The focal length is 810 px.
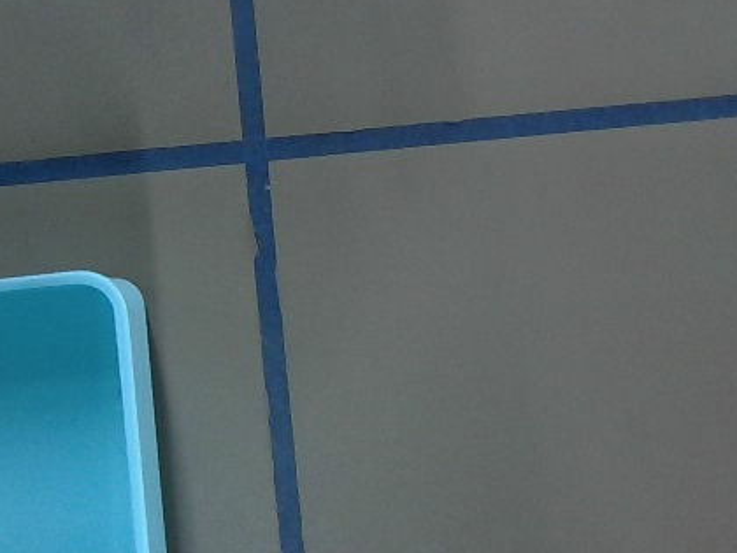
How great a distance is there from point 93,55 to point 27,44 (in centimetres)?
2.9

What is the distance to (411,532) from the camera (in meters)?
0.373

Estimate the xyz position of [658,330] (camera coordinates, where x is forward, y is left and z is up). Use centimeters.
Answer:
(38.1, -13.0, -2.4)

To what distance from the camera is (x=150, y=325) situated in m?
0.351

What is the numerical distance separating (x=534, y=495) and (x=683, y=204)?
0.147m

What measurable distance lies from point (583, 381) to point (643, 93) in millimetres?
132

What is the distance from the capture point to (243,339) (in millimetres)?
357

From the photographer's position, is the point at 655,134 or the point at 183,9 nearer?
the point at 183,9

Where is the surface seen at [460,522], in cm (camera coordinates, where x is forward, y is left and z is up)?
(37.5, -4.1, -11.0)

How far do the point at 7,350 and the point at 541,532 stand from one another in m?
0.250

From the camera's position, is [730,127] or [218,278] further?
[730,127]

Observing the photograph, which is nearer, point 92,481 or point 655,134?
point 92,481

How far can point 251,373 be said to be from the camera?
0.358 meters

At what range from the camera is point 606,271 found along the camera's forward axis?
14.80 inches

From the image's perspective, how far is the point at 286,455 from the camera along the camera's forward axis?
36.3 cm

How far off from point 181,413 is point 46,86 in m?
0.154

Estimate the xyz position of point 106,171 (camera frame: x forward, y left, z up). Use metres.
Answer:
(0.343, 0.114, 0.046)

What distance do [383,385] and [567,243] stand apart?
104 mm

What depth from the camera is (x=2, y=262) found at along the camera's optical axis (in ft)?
1.115

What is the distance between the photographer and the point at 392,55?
356 mm

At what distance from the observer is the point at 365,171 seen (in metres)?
0.358
